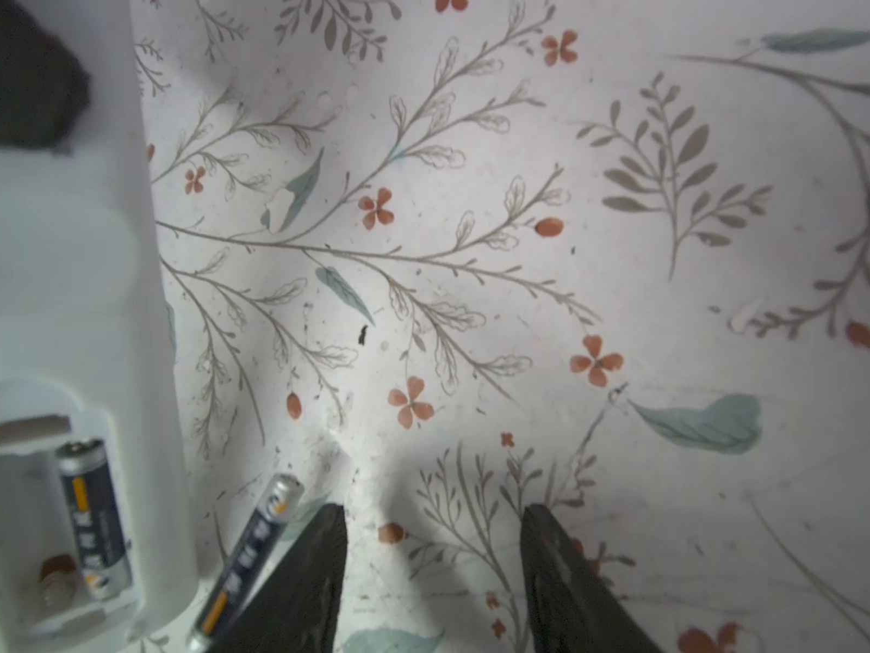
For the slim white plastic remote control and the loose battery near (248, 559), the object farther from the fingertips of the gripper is the slim white plastic remote control.
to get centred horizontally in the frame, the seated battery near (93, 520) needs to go right.
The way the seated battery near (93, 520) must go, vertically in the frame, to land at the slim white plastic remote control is up.
